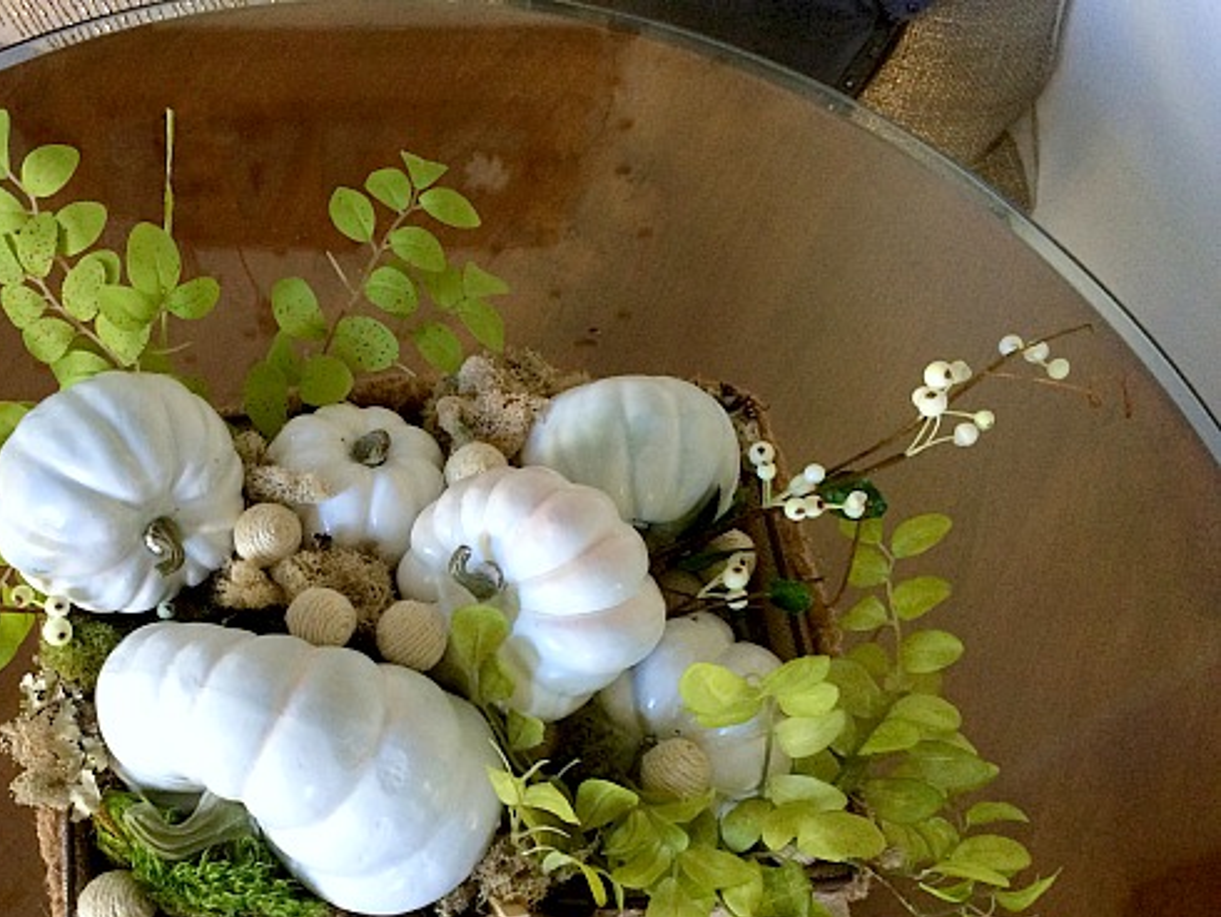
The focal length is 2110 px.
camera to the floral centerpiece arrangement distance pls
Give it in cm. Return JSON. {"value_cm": 85.1}
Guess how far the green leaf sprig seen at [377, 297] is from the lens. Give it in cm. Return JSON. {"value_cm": 95.0}
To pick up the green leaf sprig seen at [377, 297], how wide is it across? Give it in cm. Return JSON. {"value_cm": 9.1}
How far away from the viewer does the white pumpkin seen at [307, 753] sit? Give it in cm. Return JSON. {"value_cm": 79.7}
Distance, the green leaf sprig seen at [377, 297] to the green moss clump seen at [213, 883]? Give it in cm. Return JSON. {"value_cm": 27.6}
